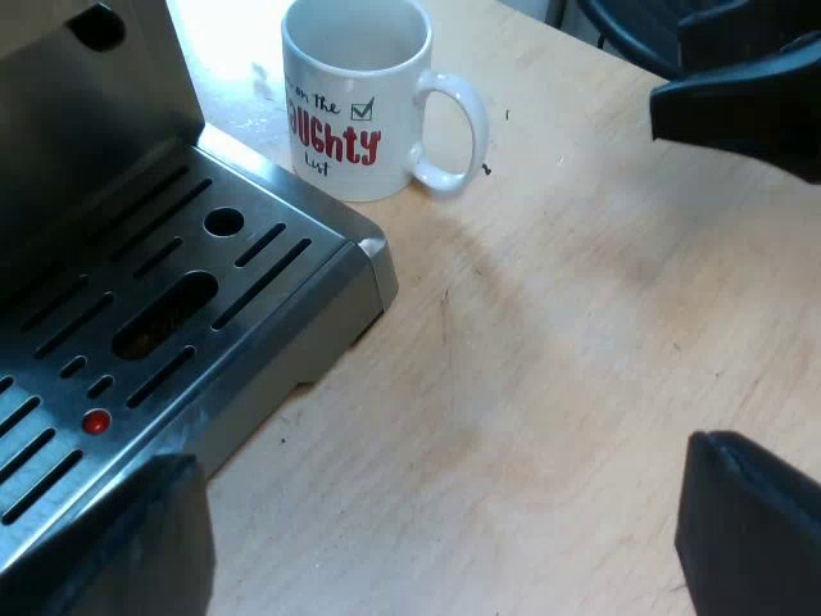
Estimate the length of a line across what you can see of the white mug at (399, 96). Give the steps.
Actual span ~ 10.4 cm
Opposite edges: (286, 104), (473, 91)
Apparent span = sqrt((473 - 286)**2 + (104 - 91)**2) = 187 px
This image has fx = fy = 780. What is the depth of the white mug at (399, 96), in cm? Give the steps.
Distance = focal length * actual span / apparent span = 780 * 10.4 / 187 = 43.4 cm
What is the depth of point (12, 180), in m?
0.329
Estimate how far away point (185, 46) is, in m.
0.537
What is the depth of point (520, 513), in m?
0.364
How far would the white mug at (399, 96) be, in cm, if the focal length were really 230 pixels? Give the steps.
Distance = focal length * actual span / apparent span = 230 * 10.4 / 187 = 12.8 cm
